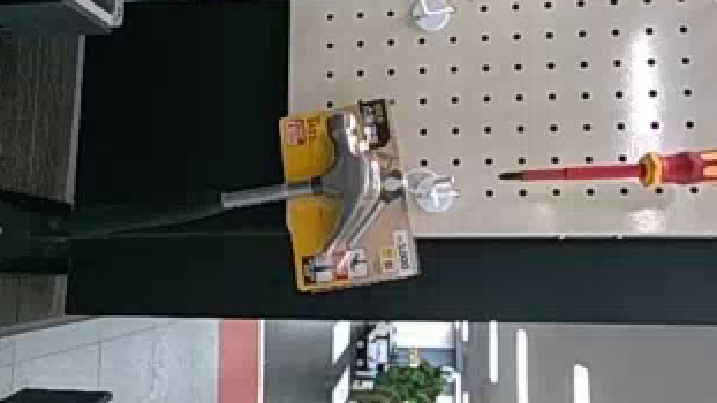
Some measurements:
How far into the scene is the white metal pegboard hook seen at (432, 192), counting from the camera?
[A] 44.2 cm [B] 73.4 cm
[A] 44.2 cm
